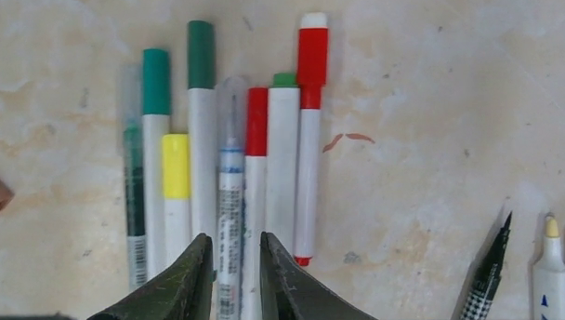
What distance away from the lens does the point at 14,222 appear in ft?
0.680

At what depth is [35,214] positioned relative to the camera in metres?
0.205

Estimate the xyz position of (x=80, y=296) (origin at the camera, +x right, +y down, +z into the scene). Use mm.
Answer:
(-110, 74, 205)

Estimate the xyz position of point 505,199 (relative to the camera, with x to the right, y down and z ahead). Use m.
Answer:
(0.096, 0.017, 0.181)

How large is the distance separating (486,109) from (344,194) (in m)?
0.070

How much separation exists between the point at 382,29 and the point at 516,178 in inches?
3.38

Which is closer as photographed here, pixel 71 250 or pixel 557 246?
pixel 557 246

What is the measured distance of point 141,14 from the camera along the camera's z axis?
7.62 inches

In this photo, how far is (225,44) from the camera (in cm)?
19.0

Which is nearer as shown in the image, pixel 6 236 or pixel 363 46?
pixel 363 46

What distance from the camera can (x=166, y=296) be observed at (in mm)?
86

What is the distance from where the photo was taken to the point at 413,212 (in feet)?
0.606

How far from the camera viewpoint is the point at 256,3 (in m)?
0.188

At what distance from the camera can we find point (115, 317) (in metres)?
0.071

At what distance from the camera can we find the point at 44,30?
19.9 cm

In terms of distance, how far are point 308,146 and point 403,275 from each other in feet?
0.243

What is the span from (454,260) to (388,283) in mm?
30

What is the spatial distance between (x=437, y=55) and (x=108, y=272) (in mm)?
190

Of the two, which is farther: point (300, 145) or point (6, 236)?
point (6, 236)

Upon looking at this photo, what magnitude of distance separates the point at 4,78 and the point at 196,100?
11.2 cm

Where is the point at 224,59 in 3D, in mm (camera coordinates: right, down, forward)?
(-28, -47, 190)
